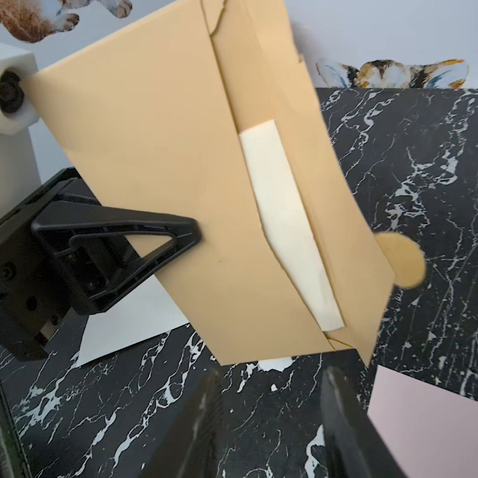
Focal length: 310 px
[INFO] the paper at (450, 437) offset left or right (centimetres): 13 to the right
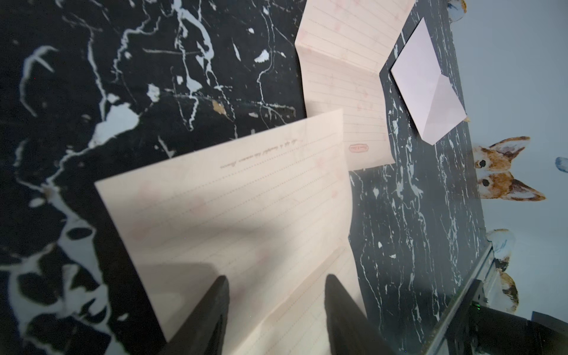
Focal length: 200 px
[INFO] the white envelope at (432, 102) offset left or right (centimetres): 27 to the right
